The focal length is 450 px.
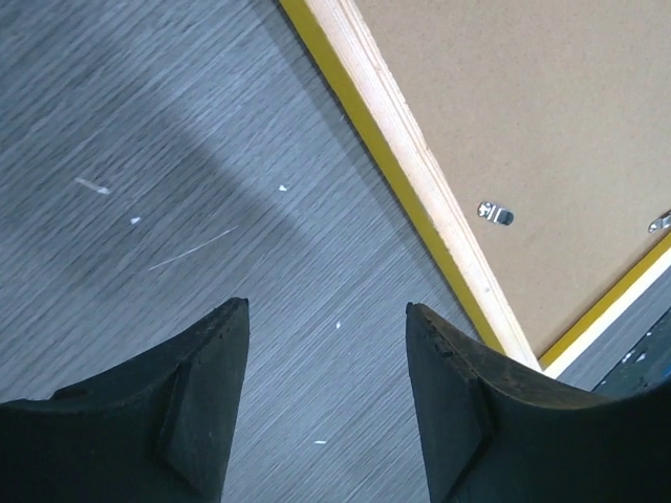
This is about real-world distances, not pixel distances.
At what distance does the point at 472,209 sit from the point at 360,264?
62mm

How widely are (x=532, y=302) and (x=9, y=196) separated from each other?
252 mm

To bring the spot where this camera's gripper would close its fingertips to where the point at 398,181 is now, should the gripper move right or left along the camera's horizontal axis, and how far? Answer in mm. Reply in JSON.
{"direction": "right", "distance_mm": 30}

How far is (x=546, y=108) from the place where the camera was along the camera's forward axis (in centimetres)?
22.3

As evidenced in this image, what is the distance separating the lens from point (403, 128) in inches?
6.98

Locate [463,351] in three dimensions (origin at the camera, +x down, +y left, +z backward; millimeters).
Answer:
(22, -28, -99)

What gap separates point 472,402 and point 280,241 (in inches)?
4.84

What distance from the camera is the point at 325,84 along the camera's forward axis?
0.17 meters

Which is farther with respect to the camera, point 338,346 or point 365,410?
point 365,410

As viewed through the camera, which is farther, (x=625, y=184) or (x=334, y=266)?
(x=625, y=184)

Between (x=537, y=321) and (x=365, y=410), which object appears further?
(x=537, y=321)

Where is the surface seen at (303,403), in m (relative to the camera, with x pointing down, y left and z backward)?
(0.076, 0.016, -0.223)

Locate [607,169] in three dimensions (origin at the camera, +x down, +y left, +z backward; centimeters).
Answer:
(-4.7, -15.5, -25.8)

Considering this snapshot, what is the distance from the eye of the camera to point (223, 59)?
0.15 metres

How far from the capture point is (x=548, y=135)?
229mm

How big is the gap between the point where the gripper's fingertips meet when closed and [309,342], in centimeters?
6.7

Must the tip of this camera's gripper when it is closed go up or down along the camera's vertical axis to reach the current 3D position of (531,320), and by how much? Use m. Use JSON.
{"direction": "down", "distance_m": 0.022}

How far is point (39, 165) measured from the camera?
0.468 ft

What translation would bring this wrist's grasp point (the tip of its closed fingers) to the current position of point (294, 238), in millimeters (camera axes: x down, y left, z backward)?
(-24, 14, -41)

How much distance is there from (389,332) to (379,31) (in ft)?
0.46

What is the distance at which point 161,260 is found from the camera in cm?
17.0

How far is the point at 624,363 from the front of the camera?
1.135 feet

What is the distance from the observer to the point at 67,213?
0.15 meters

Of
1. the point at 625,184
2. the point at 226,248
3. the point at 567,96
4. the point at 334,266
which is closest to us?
the point at 226,248

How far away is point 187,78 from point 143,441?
124 millimetres

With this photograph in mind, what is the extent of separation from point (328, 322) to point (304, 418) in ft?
0.18

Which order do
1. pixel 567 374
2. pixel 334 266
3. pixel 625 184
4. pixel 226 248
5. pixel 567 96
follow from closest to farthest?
1. pixel 226 248
2. pixel 334 266
3. pixel 567 96
4. pixel 625 184
5. pixel 567 374
